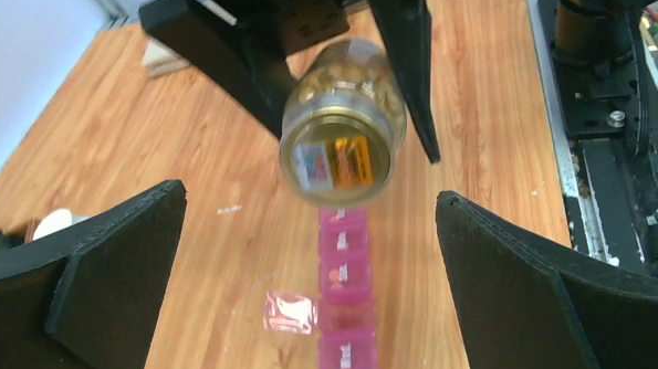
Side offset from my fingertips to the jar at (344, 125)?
1.1 cm right
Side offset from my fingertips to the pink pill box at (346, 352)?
2.5 cm right
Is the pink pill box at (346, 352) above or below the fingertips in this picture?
below
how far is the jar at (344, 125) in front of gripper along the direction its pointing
1.2 cm
